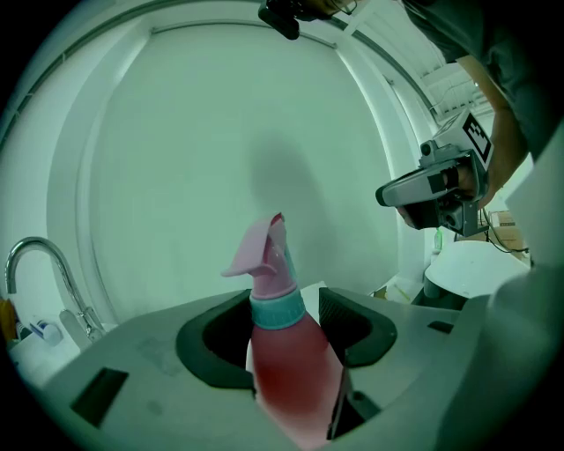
The spot at [354, 129] — depth, in mm? A rough figure will do.
586 mm
The spot at [248, 130] or the spot at [404, 245]: which one is farther away from the camera?
the spot at [404, 245]
Could you estimate how far the spot at [370, 199] is from the camera, in mm? A rough figure will do.
611 mm
What's the z-distance of the spot at [174, 304] from the camera, in mm? A rough figure will do.
325 mm
What is the depth value of the spot at [329, 236], in mm? A rough figure will do.
516 mm
From where this photo was taken, how far away is the spot at [300, 176], in mm? A rough figure will do.
472 mm
Length of the straight line joining the spot at [370, 199] and the spot at [248, 130], in mm? A rough figure will do.
643 mm
